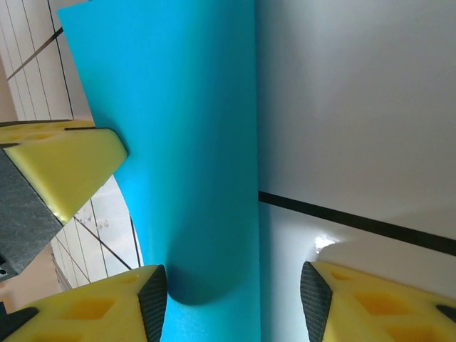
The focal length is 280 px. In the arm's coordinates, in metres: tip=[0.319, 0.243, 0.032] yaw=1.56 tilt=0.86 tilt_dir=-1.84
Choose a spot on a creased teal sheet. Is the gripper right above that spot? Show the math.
Creased teal sheet: pixel (165, 65)
Spot straight below the gripper: (274, 254)
Offset right in the image ≈ -0.026 m
Offset up in the image ≈ 0.068 m
Image right, in the arm's axes = (cos(yaw), sin(yaw)) = (cos(1.56), sin(1.56)) = (0.011, 1.000)
Image up, in the arm's axes = (-sin(yaw), cos(yaw)) = (-1.000, 0.011)
Move = offset right × image right + offset up × image up = -0.026 × (0.011, 1.000) + 0.068 × (-1.000, 0.011) = (-0.068, -0.025) m
Goal = tip + move = (0.319, 0.243) + (-0.068, -0.025) = (0.251, 0.218) m
Length of the move = √((-0.068)² + (-0.025)²) = 0.072 m
Lined up (within 0.02 m)? 0.072 ≥ 0.02, so no
